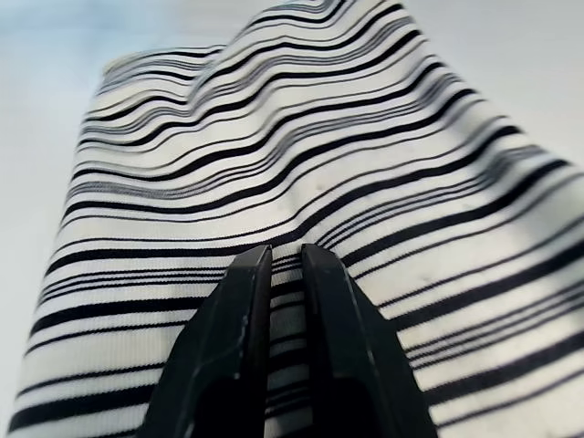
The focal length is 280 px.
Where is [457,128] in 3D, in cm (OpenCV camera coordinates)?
(6.7, -4.3, 11.1)

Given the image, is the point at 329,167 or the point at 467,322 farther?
the point at 329,167

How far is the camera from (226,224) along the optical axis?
4.39 inches

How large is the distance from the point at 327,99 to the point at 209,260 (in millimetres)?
92

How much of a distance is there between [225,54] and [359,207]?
0.413ft

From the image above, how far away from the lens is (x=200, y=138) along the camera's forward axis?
0.440 ft

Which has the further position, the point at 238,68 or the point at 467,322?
the point at 238,68

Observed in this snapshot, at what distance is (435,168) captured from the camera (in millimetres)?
103

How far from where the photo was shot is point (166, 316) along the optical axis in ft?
0.288

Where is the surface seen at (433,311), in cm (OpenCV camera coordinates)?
(4.0, 2.2, 7.8)

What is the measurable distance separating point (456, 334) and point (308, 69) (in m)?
0.133

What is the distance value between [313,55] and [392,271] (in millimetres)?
122

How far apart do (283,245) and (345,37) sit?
0.397 feet

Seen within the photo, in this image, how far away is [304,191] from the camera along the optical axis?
110 millimetres

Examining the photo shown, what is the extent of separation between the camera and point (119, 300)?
0.292 ft

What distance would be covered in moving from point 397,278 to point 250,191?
2.67 inches

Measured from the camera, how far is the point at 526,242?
83mm

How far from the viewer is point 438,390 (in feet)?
0.227

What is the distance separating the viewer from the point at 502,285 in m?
0.078

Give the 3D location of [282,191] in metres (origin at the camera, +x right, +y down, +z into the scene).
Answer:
(-0.003, -0.018, 0.114)
